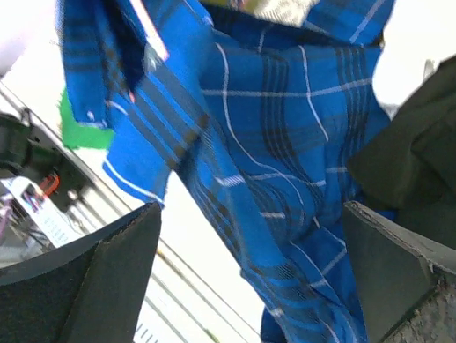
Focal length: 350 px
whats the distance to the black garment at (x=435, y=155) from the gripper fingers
30.0 centimetres from the fingertips.
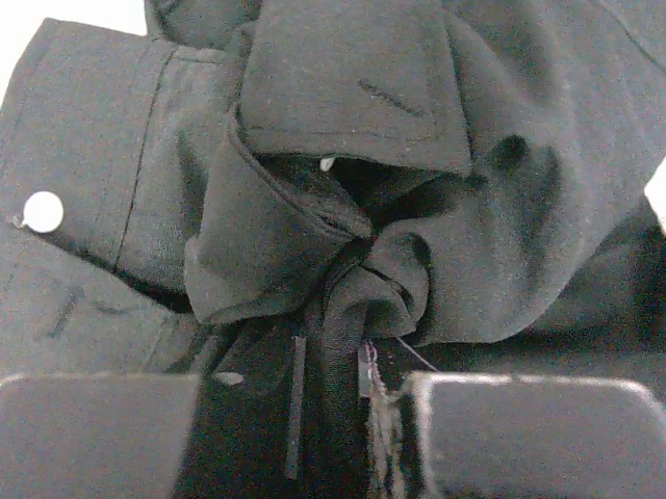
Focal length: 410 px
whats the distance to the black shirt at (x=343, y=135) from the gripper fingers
7.6 centimetres from the fingertips.
